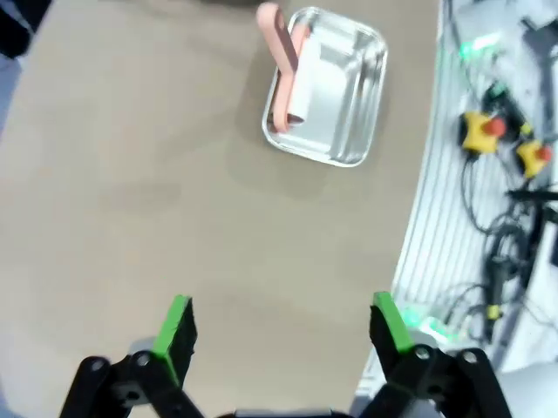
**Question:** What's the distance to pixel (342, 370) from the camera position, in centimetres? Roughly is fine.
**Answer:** 44 cm

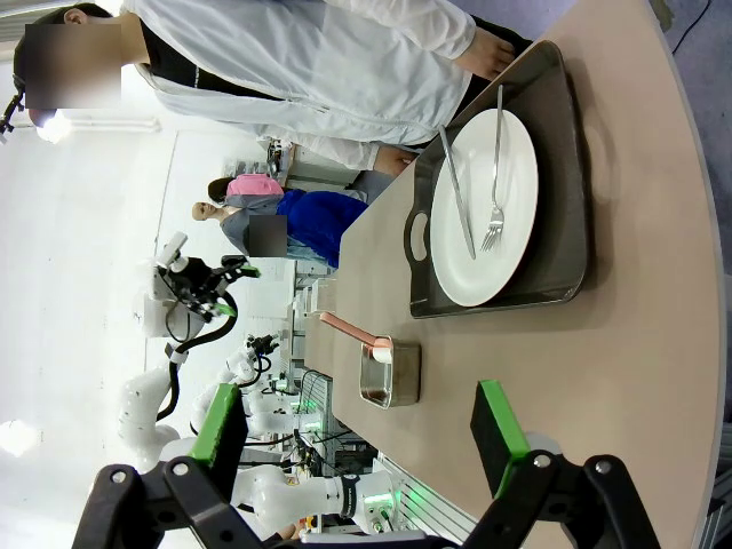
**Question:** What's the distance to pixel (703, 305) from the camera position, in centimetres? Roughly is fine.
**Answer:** 23 cm

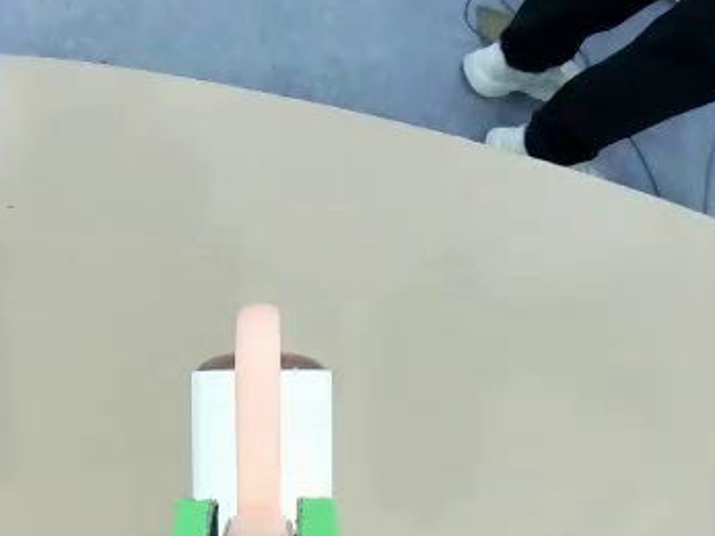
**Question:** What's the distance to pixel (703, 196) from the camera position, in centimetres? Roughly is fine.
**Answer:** 176 cm

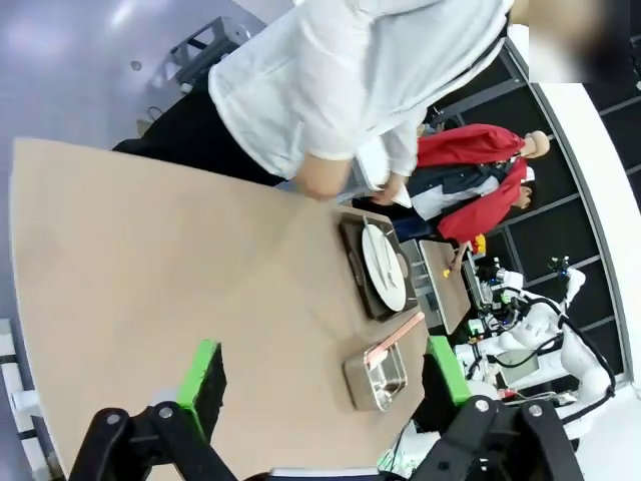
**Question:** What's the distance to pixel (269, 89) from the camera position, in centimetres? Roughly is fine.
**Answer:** 59 cm

